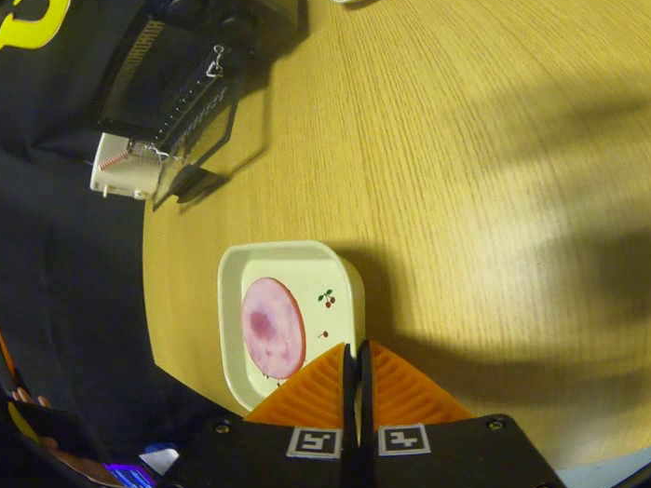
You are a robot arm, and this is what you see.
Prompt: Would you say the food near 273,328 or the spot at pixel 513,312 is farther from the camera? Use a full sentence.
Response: Comparing how far the food near 273,328 and the spot at pixel 513,312 are from the camera, the farther is the food near 273,328.

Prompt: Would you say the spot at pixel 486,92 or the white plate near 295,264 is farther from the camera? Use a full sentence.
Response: Comparing how far the spot at pixel 486,92 and the white plate near 295,264 are from the camera, the farther is the white plate near 295,264.

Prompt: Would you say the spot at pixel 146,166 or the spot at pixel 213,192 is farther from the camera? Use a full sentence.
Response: Comparing how far the spot at pixel 146,166 and the spot at pixel 213,192 are from the camera, the farther is the spot at pixel 146,166.

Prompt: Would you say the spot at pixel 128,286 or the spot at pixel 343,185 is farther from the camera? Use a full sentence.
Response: Comparing how far the spot at pixel 128,286 and the spot at pixel 343,185 are from the camera, the farther is the spot at pixel 128,286.

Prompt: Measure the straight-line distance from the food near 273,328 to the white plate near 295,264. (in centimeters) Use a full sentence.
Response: The vector from the food near 273,328 to the white plate near 295,264 has a length of 6.1 centimeters.

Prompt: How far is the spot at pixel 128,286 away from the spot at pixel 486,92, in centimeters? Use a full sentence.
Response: As the crow flies, the spot at pixel 128,286 to the spot at pixel 486,92 is 142.4 centimeters.

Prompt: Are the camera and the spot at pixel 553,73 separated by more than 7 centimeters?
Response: yes

